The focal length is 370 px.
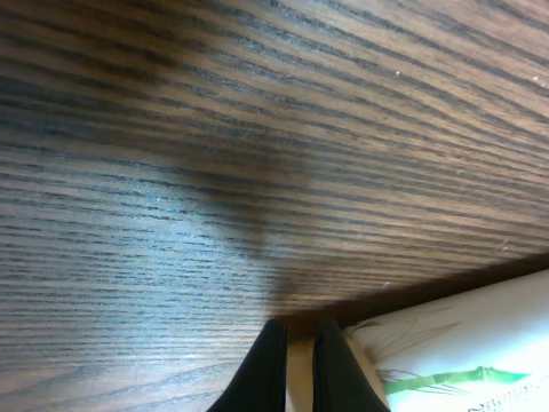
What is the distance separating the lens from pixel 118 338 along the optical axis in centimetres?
11.4

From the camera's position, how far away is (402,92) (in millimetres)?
80

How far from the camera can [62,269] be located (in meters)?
0.094

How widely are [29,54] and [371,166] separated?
2.84 inches

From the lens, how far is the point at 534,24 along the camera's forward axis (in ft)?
0.247

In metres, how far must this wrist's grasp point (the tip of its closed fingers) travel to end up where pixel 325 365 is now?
0.026

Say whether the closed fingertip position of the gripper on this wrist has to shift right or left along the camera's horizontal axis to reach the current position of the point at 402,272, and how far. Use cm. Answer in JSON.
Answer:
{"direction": "right", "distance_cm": 3.8}

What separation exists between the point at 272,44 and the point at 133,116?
30mm

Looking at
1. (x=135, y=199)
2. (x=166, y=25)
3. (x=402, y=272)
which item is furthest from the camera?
(x=402, y=272)

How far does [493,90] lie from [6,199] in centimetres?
11.0

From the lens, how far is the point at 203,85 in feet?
0.236

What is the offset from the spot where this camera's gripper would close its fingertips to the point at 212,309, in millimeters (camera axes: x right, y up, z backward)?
(-23, 2, -19)

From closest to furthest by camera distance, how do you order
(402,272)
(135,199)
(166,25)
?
(166,25) < (135,199) < (402,272)

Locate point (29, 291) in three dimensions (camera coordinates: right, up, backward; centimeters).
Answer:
(-6.2, -2.2, -9.6)

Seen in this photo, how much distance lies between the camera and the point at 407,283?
0.409 ft

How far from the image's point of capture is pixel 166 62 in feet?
0.223

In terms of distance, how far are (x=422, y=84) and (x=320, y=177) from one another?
0.031 meters

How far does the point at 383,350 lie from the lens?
0.388ft

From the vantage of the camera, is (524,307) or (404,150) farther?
(524,307)

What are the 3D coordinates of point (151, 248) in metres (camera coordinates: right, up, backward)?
(-0.031, -0.011, -0.095)

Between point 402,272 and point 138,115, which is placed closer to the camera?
point 138,115

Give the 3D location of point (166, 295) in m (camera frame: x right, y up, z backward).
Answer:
(-0.030, -0.025, -0.107)

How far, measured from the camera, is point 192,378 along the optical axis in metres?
0.136

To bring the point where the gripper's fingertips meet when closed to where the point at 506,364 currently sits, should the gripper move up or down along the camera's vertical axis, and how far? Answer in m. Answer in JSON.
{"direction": "down", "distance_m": 0.018}

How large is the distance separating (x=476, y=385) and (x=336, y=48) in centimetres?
11.3

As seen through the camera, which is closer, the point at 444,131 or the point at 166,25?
the point at 166,25

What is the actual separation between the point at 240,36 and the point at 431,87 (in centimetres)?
4.3
